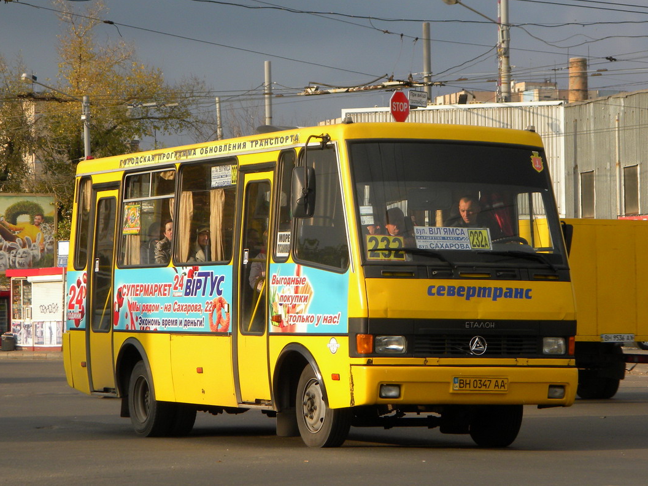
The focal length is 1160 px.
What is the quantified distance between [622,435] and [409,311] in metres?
3.82

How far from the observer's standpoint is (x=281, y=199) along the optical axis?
34.8 feet

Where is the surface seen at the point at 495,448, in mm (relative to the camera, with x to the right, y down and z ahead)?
(1574, 1890, 10640)

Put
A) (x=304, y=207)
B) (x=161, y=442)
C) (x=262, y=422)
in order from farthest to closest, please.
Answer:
(x=262, y=422) > (x=161, y=442) > (x=304, y=207)

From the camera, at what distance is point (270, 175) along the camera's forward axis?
10.8 metres

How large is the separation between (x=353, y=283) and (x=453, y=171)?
1429mm

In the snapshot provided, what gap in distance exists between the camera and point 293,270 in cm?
1026

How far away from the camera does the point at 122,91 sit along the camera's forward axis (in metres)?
59.1

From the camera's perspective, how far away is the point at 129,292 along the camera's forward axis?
42.0 ft

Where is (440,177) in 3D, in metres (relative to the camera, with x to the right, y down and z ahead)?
(1.00, -0.56, 9.95)

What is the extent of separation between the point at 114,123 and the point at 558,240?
53.0m

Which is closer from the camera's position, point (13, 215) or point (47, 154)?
point (13, 215)

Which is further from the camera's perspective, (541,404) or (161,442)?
(161,442)

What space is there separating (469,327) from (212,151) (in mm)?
3571

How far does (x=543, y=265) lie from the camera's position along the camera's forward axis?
993cm

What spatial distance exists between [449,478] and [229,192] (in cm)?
423

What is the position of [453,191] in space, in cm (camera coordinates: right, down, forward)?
(111, -44, 995)

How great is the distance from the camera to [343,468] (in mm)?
8796

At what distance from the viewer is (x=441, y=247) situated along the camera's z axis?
380 inches

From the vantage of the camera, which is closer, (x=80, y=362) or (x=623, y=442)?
(x=623, y=442)

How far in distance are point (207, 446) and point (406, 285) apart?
299 cm

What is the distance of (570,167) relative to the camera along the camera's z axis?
43.8m

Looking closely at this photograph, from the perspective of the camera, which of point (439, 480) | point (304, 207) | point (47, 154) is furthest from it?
point (47, 154)
